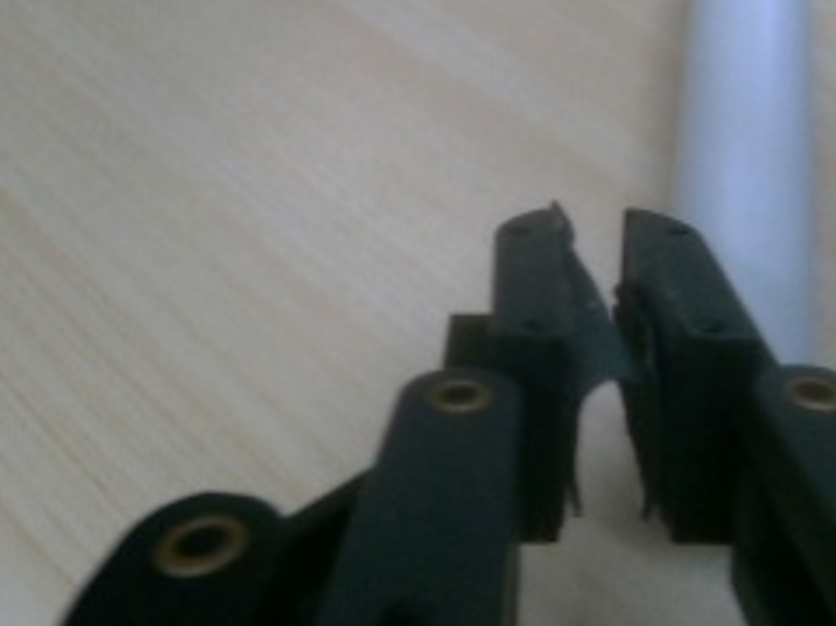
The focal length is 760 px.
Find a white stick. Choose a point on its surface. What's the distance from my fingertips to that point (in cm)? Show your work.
Where the fingertips would meet: at (580, 264), depth ≈ 11.2 cm
White stick: at (746, 162), depth ≈ 14.7 cm
Forward = object depth - fingertip depth = 14.7 - 11.2 = 3.5 cm
Right of the fingertips ≈ 3.5 cm
Down from the fingertips ≈ -1.8 cm
Distance = √(forward² + right² + down²) = √(3.5² + 3.5² + (-1.8)²) = 5.3 cm
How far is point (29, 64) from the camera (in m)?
0.179
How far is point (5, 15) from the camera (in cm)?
18.7
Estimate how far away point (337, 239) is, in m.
0.155
